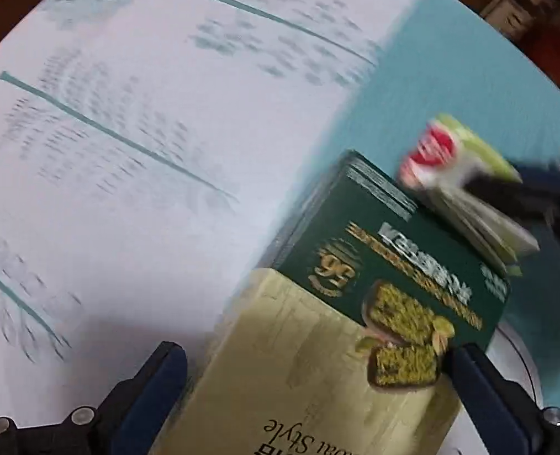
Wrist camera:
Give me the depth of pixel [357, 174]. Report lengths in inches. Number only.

4.6

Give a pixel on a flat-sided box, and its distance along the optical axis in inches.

[329, 396], 3.7 inches

